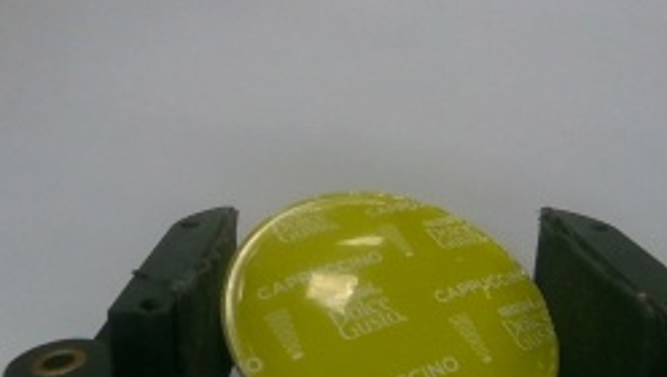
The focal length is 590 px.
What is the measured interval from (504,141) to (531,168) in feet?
0.037

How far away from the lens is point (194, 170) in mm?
155

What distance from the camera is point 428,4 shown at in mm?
206

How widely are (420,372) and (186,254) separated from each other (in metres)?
0.037

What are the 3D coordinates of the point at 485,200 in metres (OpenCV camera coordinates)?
(0.040, 0.003, 0.155)

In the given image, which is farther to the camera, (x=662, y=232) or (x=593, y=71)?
(x=593, y=71)

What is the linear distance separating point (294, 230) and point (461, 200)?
7.4 cm

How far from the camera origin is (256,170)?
156mm

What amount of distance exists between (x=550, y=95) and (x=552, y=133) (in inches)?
0.62

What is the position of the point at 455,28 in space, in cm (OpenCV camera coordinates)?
(4.1, -5.4, 19.8)

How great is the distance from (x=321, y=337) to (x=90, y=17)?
155 millimetres

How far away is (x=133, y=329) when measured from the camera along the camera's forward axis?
0.225 ft

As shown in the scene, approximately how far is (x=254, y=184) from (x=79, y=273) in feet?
0.156

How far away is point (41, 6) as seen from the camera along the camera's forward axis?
19.3 cm

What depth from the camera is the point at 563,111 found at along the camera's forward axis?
17.7cm

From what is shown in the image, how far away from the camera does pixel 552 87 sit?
18.3 cm

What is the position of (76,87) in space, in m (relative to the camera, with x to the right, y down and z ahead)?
(-0.075, -0.029, 0.171)

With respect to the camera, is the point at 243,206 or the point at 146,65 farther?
the point at 146,65

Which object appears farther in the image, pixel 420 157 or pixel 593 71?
pixel 593 71

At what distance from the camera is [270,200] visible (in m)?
0.151

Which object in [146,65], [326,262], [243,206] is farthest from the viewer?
[146,65]

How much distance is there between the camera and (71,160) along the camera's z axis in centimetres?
15.5

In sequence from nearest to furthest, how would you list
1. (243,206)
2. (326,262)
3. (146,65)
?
(326,262) → (243,206) → (146,65)
